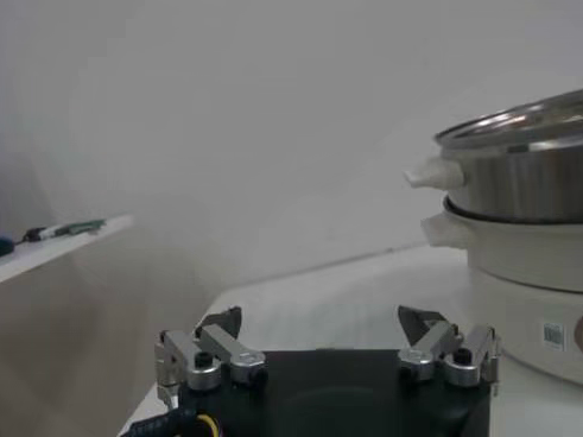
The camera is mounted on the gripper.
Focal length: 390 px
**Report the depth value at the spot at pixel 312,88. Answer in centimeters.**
approximately 72 centimeters

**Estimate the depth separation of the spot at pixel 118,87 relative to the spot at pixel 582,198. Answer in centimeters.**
approximately 51 centimeters

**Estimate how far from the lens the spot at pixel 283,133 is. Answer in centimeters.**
approximately 74 centimeters

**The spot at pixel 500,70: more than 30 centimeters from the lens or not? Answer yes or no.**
yes

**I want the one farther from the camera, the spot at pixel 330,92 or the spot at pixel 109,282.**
the spot at pixel 109,282

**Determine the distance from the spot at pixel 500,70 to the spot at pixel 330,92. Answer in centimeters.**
approximately 30 centimeters

